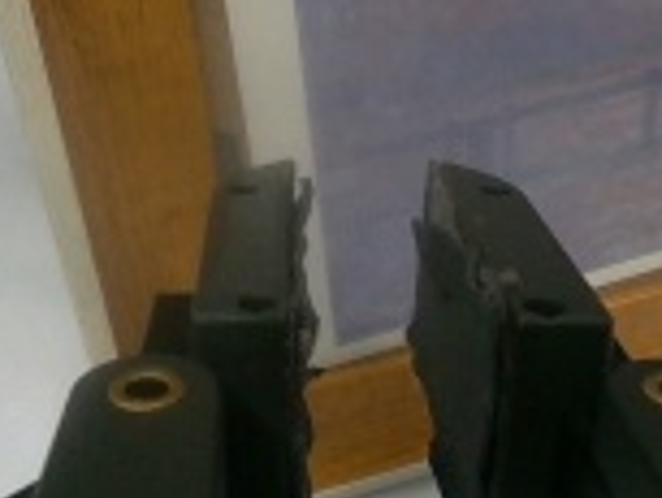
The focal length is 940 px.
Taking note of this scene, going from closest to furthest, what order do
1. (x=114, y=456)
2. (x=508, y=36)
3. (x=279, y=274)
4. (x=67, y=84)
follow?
1. (x=114, y=456)
2. (x=279, y=274)
3. (x=67, y=84)
4. (x=508, y=36)

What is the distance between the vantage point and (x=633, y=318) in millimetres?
205

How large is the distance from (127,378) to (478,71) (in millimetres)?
105

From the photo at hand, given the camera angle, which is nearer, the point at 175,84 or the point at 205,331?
the point at 205,331

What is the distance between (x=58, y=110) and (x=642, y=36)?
0.346 feet

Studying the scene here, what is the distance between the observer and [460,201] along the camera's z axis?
103 mm

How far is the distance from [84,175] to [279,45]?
34mm

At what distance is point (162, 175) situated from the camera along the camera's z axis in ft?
0.445

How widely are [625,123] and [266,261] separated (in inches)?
4.47

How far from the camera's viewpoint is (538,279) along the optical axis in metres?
0.084

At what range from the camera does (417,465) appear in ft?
0.665

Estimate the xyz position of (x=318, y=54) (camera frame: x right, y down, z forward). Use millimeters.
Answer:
(-2, -29, 140)

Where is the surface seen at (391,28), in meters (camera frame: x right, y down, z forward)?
(0.009, -0.034, 0.143)

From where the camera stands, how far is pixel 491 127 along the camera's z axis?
167 millimetres

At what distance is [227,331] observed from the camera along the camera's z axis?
3.03 inches

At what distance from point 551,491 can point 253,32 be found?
76 millimetres

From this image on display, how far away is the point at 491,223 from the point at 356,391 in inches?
3.97

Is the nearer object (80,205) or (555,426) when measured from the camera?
(555,426)

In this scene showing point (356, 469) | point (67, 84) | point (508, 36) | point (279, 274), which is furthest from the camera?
point (356, 469)

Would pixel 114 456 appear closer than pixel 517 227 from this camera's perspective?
Yes

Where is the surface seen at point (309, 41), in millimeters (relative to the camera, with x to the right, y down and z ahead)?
(-3, -31, 137)

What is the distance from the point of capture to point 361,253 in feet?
0.566

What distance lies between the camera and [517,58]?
162 mm
